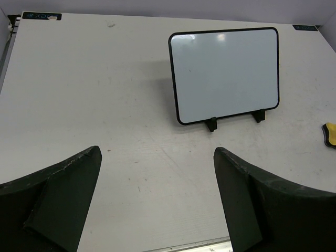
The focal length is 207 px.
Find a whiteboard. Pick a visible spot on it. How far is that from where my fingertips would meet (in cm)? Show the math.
Where the fingertips would meet: pixel (156, 151), depth ≈ 14.9 cm
Whiteboard: pixel (225, 74), depth ≈ 50.5 cm
Forward = object depth − fingertip depth = 50.5 − 14.9 = 35.6 cm
Right of the fingertips ≈ 15.8 cm
Down from the fingertips ≈ -14.9 cm
Total distance = √(forward² + right² + down²) = √(35.6² + 15.8² + (-14.9)²) = 41.7 cm
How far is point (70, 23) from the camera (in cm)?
64.3
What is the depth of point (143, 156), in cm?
46.8
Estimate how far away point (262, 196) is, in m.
0.08
